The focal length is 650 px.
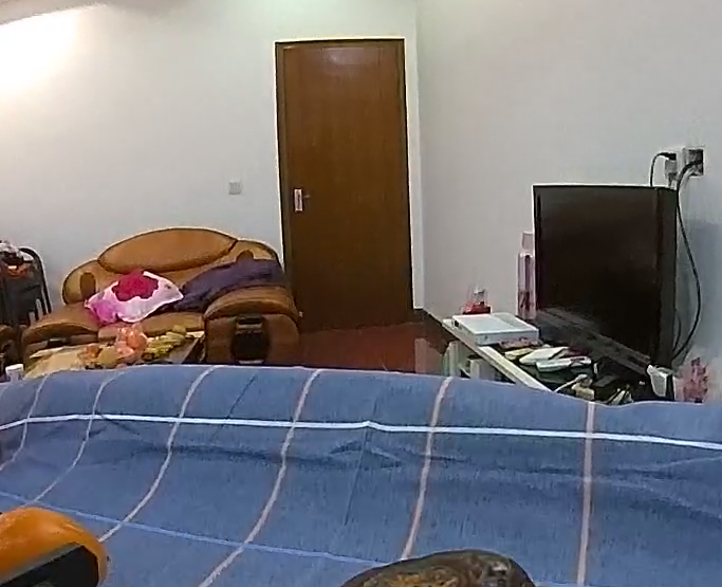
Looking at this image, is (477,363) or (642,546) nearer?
(642,546)

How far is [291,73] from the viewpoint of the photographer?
4.292m

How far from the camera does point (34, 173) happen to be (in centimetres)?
405.7

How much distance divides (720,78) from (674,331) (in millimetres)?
647

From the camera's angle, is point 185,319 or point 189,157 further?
point 189,157

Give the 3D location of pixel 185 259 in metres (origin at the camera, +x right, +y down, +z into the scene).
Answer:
(-1.067, -0.235, 3.891)

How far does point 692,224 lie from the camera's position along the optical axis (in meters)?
1.513

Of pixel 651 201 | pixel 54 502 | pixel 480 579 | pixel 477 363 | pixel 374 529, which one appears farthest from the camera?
pixel 477 363

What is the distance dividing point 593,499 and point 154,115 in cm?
436.0

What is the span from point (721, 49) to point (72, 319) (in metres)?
3.216

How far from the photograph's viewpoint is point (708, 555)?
26.5 centimetres

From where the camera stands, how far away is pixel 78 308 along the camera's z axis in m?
3.572

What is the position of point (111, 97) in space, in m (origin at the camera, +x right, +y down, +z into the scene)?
(-1.694, -1.406, 4.103)

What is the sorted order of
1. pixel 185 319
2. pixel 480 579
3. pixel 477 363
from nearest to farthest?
pixel 480 579 < pixel 477 363 < pixel 185 319

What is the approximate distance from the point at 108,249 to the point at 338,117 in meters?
1.742

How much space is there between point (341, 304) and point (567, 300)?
8.898 feet

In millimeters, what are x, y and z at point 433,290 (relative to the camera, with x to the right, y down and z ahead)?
(480, -24, 4305)

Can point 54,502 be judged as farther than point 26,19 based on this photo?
No

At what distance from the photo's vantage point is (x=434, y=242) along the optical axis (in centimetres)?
418.5

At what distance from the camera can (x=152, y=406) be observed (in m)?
0.443

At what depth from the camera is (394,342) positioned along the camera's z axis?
4.196 metres

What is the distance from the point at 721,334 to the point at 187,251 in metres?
3.198

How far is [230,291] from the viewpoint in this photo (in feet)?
11.745
